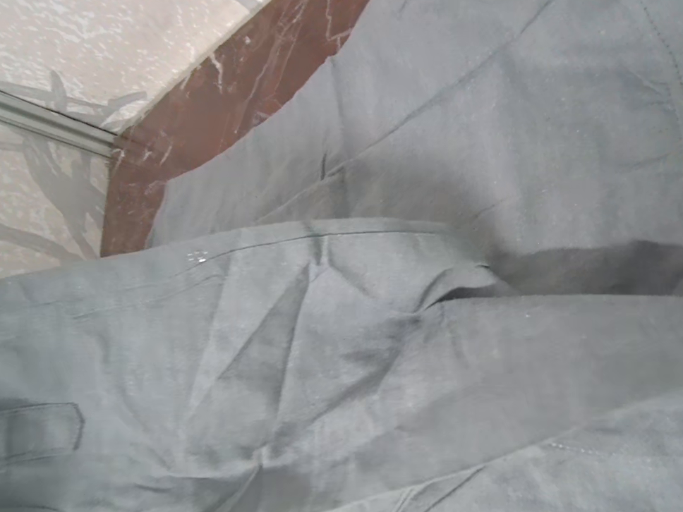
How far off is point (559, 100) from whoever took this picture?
Roughly 239 mm
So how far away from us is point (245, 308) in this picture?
Roughly 255 mm
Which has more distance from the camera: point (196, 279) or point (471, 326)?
Point (196, 279)
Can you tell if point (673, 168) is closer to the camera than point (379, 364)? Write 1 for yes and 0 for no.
1
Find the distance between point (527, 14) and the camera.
Roughly 261 mm
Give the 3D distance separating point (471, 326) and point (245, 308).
Roughly 117 mm
